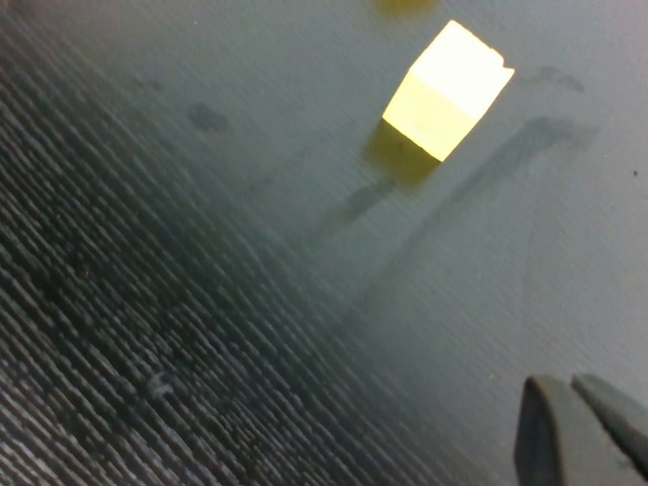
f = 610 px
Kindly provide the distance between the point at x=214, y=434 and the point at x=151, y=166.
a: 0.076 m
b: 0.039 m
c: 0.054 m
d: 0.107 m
d

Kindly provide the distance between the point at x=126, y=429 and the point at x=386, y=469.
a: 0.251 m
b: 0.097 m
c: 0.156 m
b

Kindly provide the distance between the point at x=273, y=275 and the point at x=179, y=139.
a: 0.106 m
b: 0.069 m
b

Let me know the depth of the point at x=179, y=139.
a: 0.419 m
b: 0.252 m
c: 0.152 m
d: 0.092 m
b

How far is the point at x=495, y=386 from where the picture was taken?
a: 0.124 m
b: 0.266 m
b

